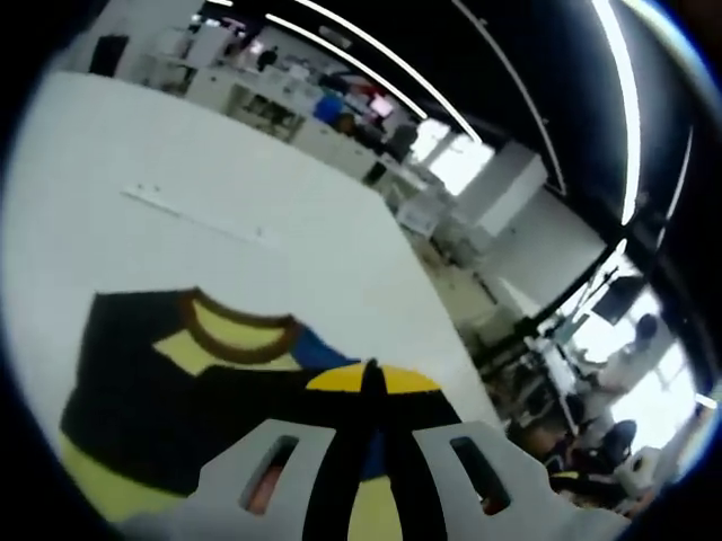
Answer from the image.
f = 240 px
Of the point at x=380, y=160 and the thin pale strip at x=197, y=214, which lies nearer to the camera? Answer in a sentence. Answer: The closer one is the thin pale strip at x=197, y=214.
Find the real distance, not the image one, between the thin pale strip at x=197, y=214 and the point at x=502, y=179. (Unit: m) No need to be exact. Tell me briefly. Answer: Somewhere around 4.3 m.
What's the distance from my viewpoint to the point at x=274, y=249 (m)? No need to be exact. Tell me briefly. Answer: Depth: 0.4 m.
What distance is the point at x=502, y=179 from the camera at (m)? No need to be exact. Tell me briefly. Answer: 3.5 m.
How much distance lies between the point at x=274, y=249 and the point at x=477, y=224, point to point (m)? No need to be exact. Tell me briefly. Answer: About 3.9 m, straight-line.
